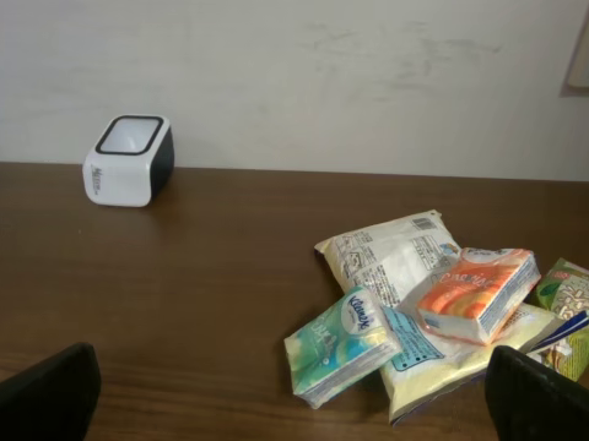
How much is the distance from the spot at 104,192 to the spot at 572,159? (in cm) Answer in a sentence. -> The distance of the spot at 104,192 from the spot at 572,159 is about 67.2 cm.
Give me the range from the camera to the spot at 304,390. (in cm) Answer in a sentence. -> Relative to the camera, the spot at 304,390 sits at a depth of 24.8 cm.
Is the spot at 572,159 farther from the camera than the spot at 329,259? (yes/no) -> yes
hey which is further back, the spot at 542,164 or the spot at 571,256
Answer in a sentence. -> Of the pair the spot at 542,164 and the spot at 571,256, the one farther out is the spot at 542,164.
depth of the spot at 152,255
(in cm) Answer in a sentence. -> The estimated depth of the spot at 152,255 from the camera is 42.8 cm.
